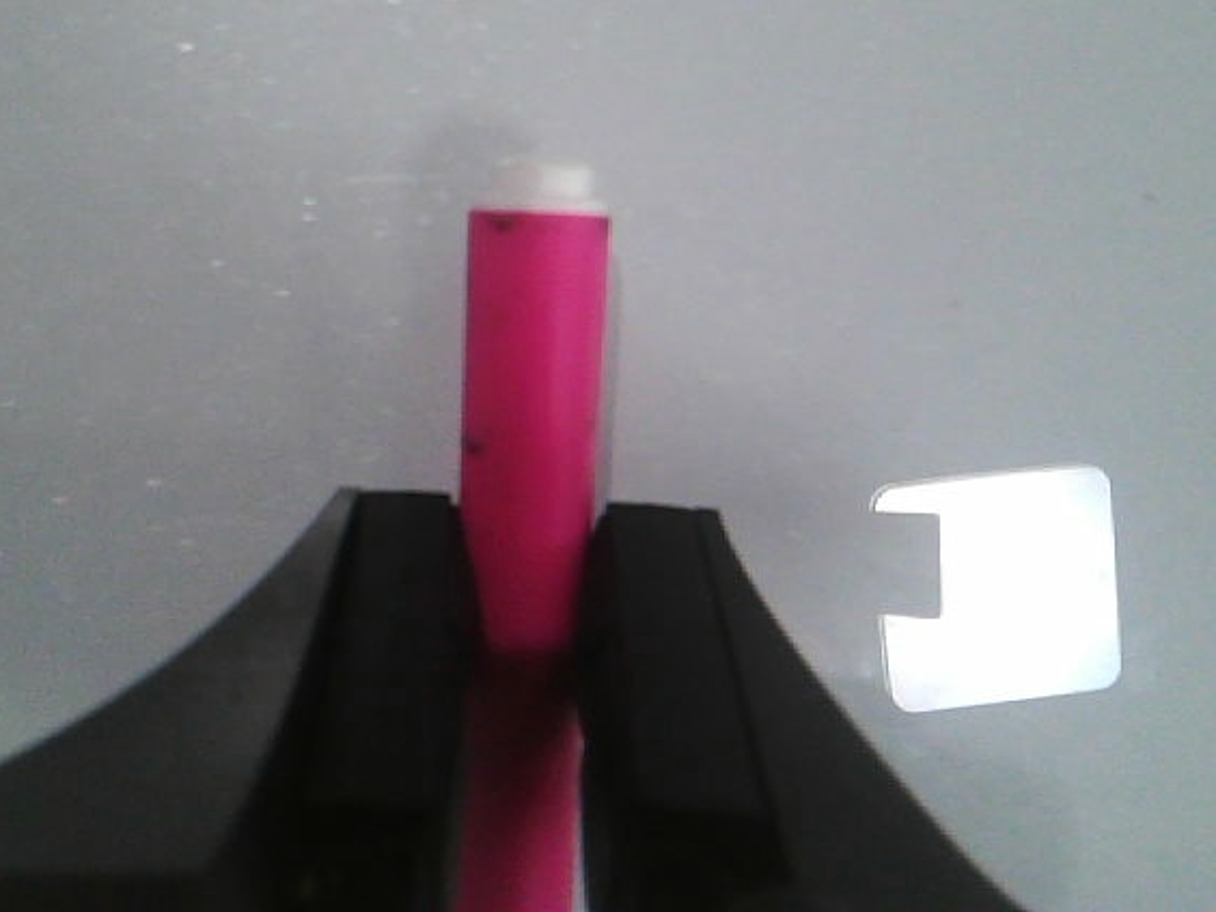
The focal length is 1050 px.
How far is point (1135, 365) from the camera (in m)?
0.146
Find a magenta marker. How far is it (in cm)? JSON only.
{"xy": [537, 238], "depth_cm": 10.2}
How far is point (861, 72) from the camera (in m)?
0.143
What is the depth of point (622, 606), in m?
0.095
